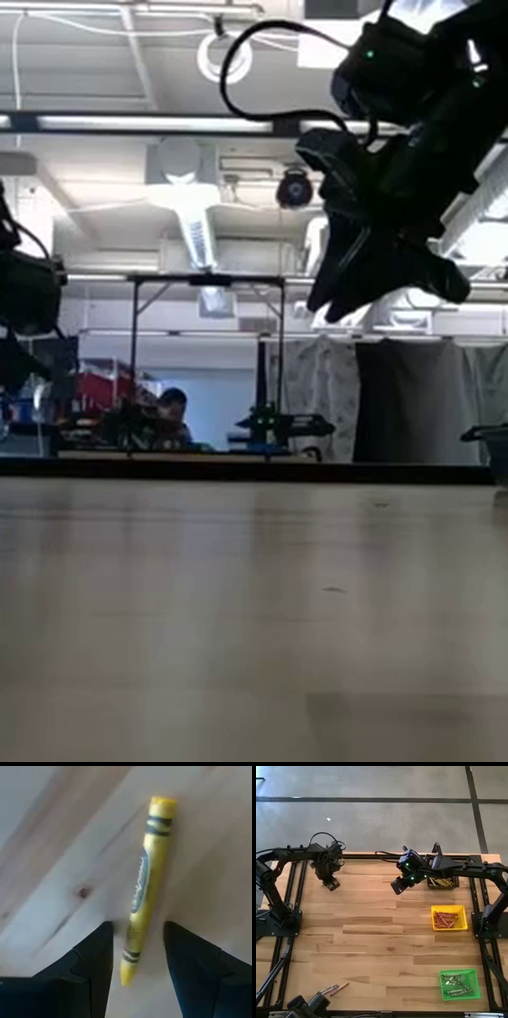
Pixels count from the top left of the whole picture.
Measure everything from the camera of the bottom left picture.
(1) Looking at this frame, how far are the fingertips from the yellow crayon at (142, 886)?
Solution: around 28 millimetres
